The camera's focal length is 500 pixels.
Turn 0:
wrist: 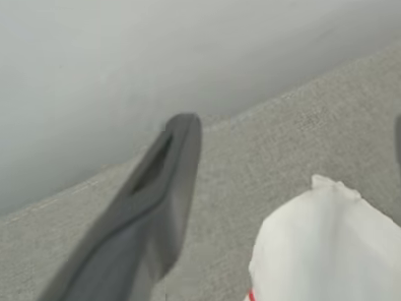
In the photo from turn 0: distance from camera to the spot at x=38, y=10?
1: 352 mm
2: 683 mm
1
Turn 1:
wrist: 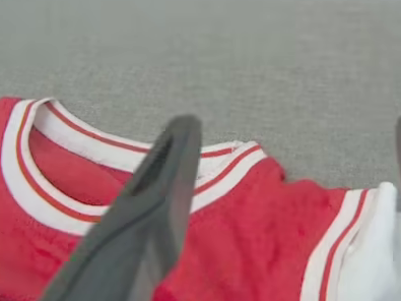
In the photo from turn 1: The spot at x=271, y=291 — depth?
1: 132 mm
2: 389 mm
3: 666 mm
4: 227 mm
4
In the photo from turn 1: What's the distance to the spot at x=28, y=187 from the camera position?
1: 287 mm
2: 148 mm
1
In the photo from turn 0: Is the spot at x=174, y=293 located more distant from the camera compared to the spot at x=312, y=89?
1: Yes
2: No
2
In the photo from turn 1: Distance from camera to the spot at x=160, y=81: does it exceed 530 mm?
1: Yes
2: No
2
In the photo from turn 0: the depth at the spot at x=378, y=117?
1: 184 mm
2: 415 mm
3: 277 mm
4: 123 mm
3
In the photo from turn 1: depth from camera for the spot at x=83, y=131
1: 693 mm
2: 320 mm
2
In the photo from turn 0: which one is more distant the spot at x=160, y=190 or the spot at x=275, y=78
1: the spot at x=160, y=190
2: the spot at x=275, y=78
2
